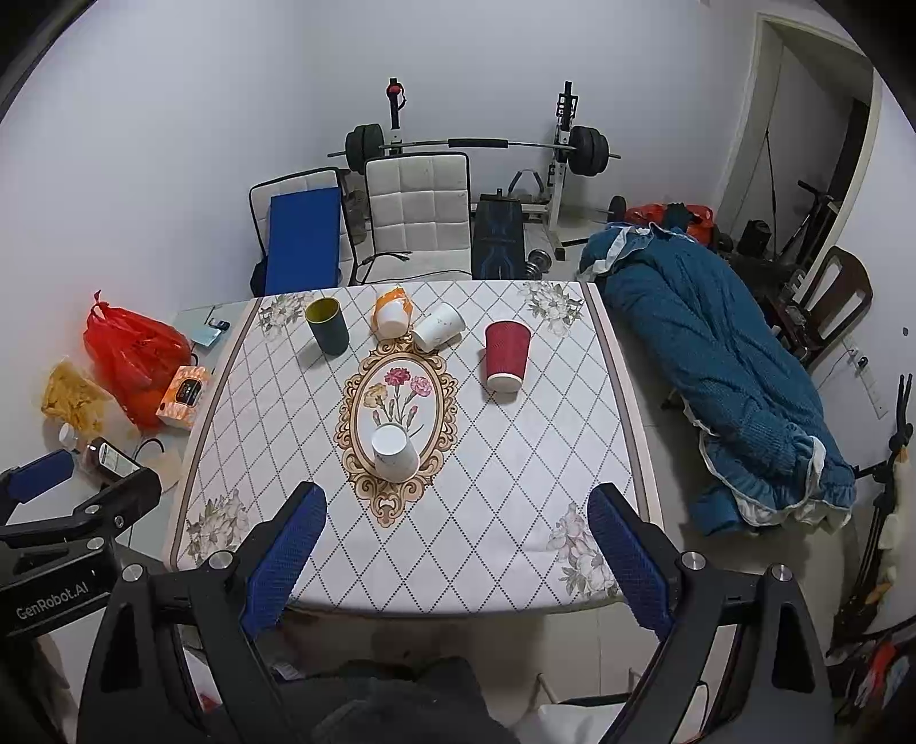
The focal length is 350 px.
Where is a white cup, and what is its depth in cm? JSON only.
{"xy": [443, 324], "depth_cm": 66.2}
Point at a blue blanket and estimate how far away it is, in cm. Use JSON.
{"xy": [663, 267], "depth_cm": 142.0}
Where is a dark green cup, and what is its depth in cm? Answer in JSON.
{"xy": [326, 319], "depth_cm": 66.8}
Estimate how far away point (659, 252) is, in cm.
144.0
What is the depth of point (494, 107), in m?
1.66
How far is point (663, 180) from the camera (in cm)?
196.7
